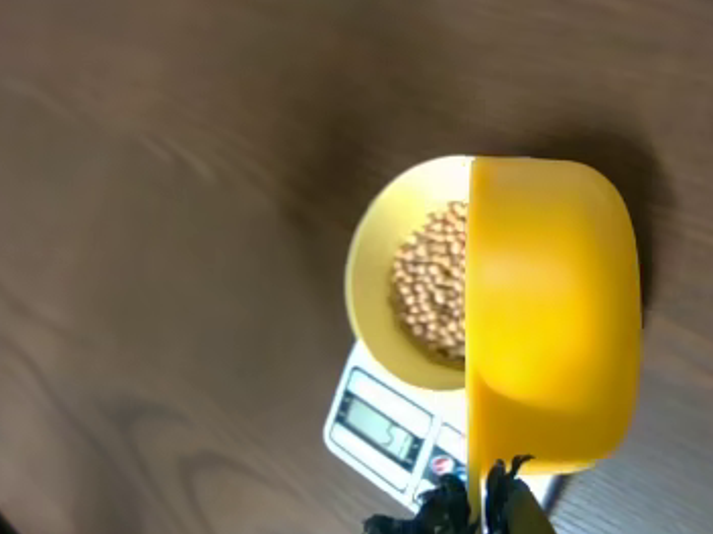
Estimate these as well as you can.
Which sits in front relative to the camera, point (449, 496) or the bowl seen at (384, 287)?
point (449, 496)

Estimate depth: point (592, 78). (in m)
0.380 m

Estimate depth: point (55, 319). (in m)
0.670 m

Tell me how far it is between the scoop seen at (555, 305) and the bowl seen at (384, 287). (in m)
0.263 m

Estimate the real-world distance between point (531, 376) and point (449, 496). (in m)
0.027 m

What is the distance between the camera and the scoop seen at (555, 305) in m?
0.109 m

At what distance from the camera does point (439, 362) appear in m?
0.352 m

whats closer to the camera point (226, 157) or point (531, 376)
point (531, 376)

